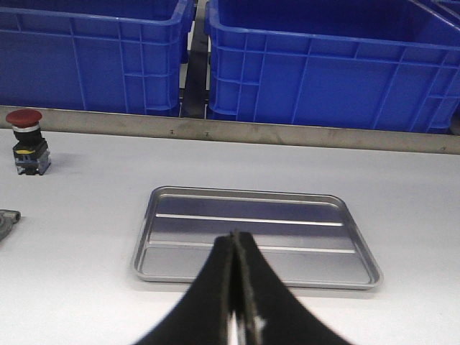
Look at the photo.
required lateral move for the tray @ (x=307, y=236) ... Right.
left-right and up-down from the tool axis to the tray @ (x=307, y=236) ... 3.2 in to the right, 5.5 in down.
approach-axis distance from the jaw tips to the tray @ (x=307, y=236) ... 9.4 in.
